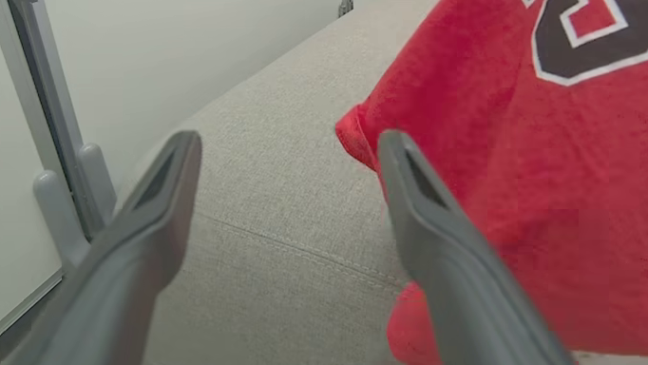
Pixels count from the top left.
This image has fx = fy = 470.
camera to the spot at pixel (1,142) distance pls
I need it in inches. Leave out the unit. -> 23.1
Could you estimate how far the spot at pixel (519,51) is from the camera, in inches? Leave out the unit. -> 7.6
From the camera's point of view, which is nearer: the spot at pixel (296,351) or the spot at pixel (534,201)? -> spot at pixel (534,201)
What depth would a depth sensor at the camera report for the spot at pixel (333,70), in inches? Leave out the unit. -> 23.5
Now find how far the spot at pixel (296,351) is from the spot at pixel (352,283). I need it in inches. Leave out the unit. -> 3.3
